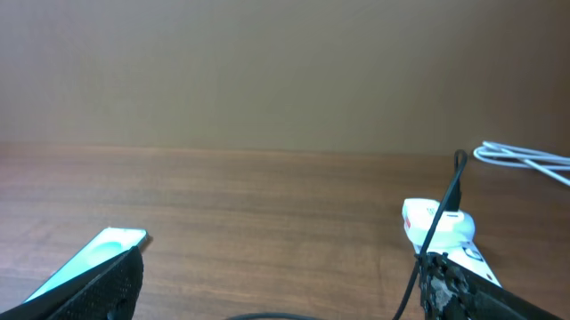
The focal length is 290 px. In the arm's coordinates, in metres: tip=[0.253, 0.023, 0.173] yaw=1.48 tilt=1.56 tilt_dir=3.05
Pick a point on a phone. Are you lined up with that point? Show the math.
Phone: at (116, 240)
Spot straight below the gripper: below the image
Offset right in the image ~ -0.219 m
Offset up in the image ~ 0.221 m
Image right, in the arm's axes = (cos(yaw), sin(yaw)) = (cos(1.48), sin(1.48)) = (0.091, 0.996)
Image up, in the arm's axes = (-sin(yaw), cos(yaw)) = (-0.996, 0.091)
Move = offset right * image right + offset up * image up = -0.219 * (0.091, 0.996) + 0.221 * (-0.996, 0.091) = (-0.240, -0.198) m
Target = tip + move = (0.253, 0.023) + (-0.240, -0.198) = (0.013, -0.175) m
Distance to move = sqrt((-0.240)**2 + (-0.198)**2) = 0.311 m
Lined up (within 0.02 m)? 0.311 >= 0.02, so no
